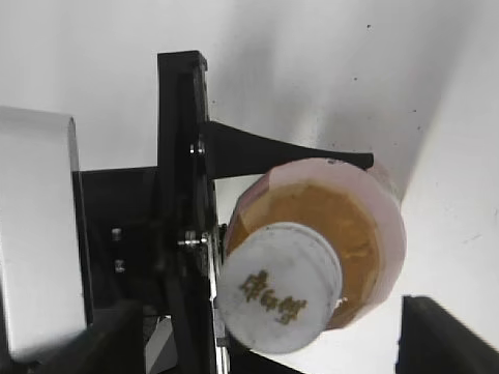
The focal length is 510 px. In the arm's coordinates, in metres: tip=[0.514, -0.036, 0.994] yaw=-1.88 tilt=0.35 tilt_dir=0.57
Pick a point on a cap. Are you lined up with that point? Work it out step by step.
Cap: at (276, 288)
Spot straight below the gripper: (272, 336)
Offset right in the picture: about 0.002 m
Offset up in the picture: about 0.014 m
Picture right, in the arm's axes = (cos(yaw), sin(yaw)) = (cos(-1.88), sin(-1.88)) = (-0.304, -0.953)
Picture up, in the arm's axes = (-sin(yaw), cos(yaw)) = (0.953, -0.304)
Move = offset right * picture right + offset up * picture up = 0.002 * (-0.304, -0.953) + 0.014 * (0.953, -0.304) = (0.013, -0.006) m
New position = tip + move = (0.514, -0.036) + (0.013, -0.006) = (0.527, -0.042) m
Length of the move = sqrt(0.013^2 + (-0.006)^2) = 0.014 m
Lined up (within 0.02 m)? 0.014 < 0.02, so yes
